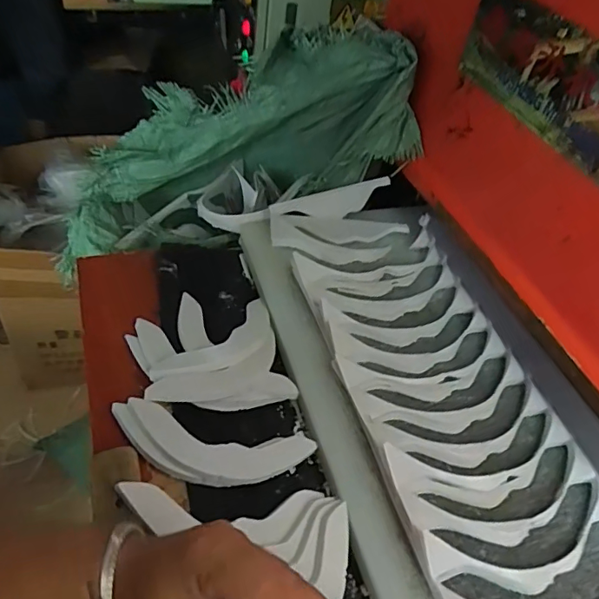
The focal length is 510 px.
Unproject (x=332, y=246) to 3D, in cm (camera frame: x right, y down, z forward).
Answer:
(4.7, -7.4, 71.5)

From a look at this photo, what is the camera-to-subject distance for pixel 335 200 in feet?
2.499

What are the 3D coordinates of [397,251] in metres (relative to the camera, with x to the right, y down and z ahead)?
(0.139, -0.069, 0.730)

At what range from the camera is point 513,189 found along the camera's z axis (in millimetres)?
618

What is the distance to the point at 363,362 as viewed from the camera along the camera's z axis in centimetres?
57.9

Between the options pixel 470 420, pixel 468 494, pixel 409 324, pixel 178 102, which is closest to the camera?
pixel 468 494

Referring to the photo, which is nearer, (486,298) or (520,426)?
(520,426)

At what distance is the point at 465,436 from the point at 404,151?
0.410 m

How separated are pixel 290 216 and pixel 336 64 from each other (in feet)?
0.698

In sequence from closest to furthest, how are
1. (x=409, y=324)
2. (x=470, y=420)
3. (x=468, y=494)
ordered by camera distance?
1. (x=468, y=494)
2. (x=470, y=420)
3. (x=409, y=324)

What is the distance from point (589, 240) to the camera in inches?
19.97

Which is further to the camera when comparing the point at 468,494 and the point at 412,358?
the point at 412,358

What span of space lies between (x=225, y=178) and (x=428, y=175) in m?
0.327

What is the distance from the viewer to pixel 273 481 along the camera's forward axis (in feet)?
1.644

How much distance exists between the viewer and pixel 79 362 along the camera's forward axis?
1.511m

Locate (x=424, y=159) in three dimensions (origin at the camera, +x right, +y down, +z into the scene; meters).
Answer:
(0.179, -0.200, 0.729)

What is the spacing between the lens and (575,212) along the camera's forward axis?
0.517 meters

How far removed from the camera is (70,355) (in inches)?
58.46

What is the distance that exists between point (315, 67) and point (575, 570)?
69.8 cm

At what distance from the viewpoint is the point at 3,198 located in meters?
1.306

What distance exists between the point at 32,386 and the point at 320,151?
49.77 inches

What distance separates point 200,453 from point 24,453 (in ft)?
3.894

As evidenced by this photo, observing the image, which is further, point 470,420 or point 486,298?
point 486,298
